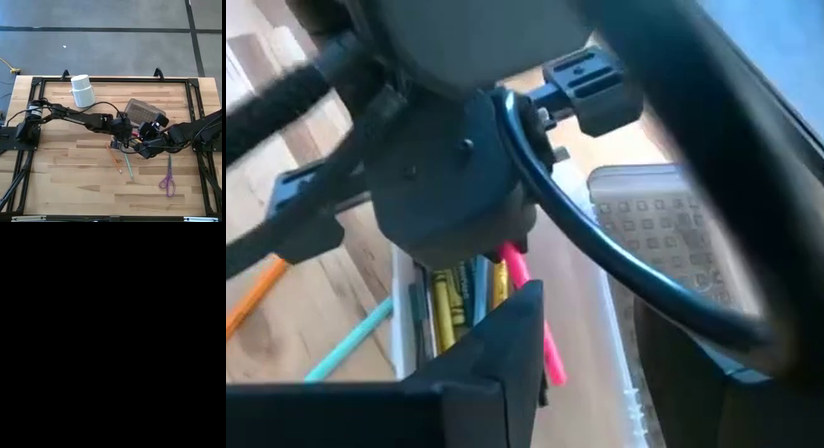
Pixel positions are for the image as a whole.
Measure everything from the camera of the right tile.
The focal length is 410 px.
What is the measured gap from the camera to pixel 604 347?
0.28m

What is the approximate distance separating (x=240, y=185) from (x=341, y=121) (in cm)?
8.1

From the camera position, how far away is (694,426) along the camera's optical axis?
6.8 centimetres

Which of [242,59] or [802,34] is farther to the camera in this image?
[802,34]

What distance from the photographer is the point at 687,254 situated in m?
0.33

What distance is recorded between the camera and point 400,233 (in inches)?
5.13

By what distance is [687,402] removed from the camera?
71 mm

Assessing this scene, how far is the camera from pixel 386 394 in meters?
0.04

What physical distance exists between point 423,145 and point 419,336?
0.16 meters

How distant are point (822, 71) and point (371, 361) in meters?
2.45

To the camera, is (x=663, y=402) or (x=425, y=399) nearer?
(x=425, y=399)

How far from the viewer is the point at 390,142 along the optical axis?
0.445 feet

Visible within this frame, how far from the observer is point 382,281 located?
0.27m

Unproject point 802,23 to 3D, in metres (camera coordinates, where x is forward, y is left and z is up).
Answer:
(2.034, -1.461, 1.061)

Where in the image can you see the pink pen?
[552, 359]

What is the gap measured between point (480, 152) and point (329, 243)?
3.94 inches

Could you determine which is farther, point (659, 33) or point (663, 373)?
point (663, 373)

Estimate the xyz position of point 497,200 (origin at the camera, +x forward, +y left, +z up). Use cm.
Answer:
(12.6, 0.8, 0.7)
